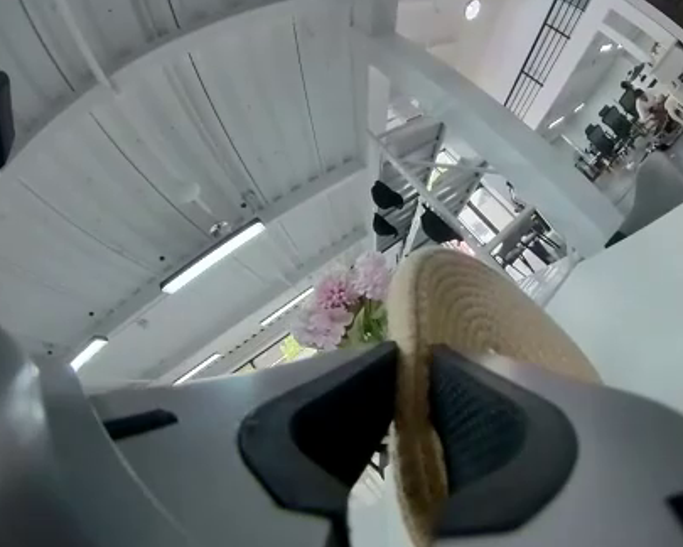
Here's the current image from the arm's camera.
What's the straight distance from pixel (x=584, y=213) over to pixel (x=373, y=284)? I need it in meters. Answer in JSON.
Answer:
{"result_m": 1.194}
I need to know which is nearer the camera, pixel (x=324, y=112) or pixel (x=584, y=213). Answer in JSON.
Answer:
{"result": "pixel (x=584, y=213)"}
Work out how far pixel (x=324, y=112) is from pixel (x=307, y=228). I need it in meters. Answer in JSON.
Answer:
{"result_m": 1.823}
